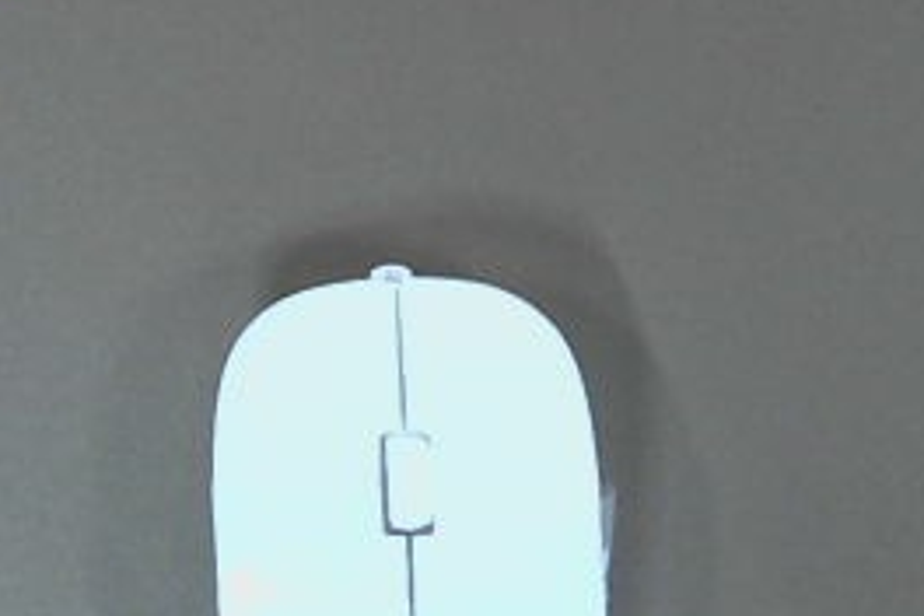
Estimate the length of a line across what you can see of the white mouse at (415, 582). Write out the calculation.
Real size ≈ 5.9 cm
Opposite edges: (218, 582), (603, 582)
Apparent size = 603 - 218 = 385 px
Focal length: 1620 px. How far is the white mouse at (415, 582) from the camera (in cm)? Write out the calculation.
Depth = focal length × real size / apparent size = 1620 × 5.9 / 385 = 24.8 cm
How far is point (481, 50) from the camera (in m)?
0.236
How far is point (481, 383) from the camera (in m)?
0.238
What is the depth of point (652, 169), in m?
0.243
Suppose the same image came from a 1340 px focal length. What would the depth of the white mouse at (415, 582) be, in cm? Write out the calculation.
Depth = focal length × real size / apparent size = 1340 × 5.9 / 385 = 20.5 cm
